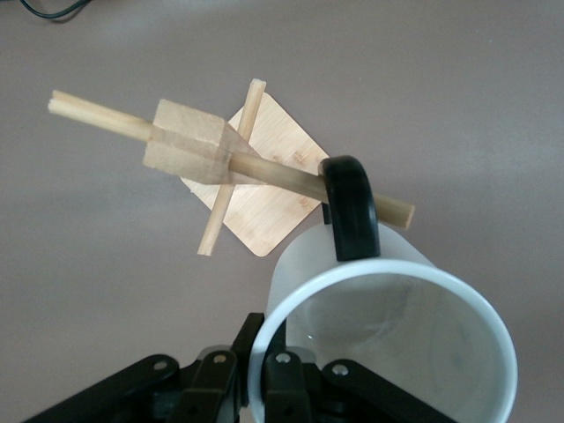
What's the biggest dimension of the handle seen at 350,208, in millimetres? A rough figure will do. Answer in JSON.

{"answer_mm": 39}

If you measured straight from the rack seen at 203,155 to the handle seen at 350,208 with a ruler, what would you get, in millimetres? A rough figure will do. Answer in JSON.

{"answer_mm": 60}

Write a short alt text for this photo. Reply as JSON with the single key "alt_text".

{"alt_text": "A robot gripper holds a white mug with a black handle beside a wooden stand with dowel pegs."}

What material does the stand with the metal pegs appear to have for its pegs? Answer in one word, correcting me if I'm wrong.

Wood

How broad is the handle seen at 350,208, in millimetres? A rough figure will do. Answer in JSON.

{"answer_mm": 16}

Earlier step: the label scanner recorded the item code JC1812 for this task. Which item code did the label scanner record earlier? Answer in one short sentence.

The scanner recorded item code JC1812.

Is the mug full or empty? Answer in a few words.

It looks empty.

